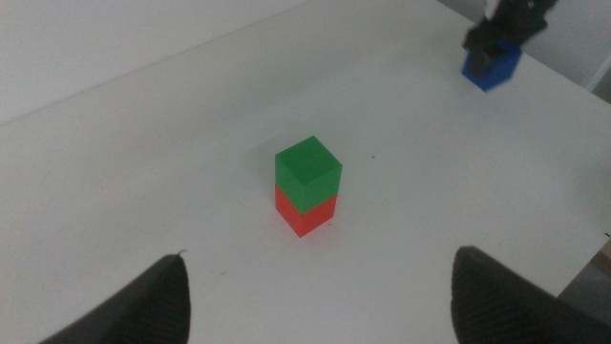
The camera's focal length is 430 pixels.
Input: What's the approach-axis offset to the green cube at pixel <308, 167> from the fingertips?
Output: 12.0 in
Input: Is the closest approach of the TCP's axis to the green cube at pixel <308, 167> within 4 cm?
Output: no
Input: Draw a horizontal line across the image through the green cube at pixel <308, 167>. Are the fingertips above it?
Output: no
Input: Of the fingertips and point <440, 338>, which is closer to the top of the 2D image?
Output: the fingertips
